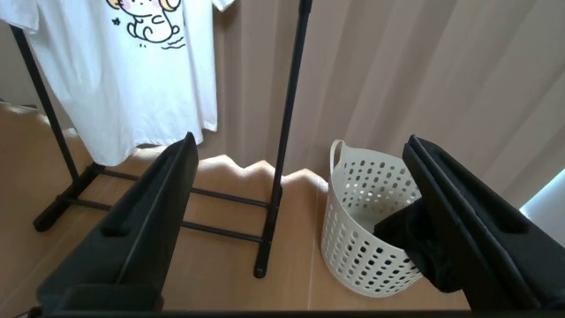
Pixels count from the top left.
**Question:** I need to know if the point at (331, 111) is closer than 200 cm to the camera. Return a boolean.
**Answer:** true

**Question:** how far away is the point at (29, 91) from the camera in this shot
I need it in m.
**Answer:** 1.257 m

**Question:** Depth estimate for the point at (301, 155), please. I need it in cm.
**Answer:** 120.0 cm

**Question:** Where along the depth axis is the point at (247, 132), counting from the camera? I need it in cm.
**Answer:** 116.8 cm

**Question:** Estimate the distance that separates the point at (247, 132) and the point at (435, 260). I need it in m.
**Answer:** 0.798 m

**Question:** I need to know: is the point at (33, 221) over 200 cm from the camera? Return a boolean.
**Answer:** false

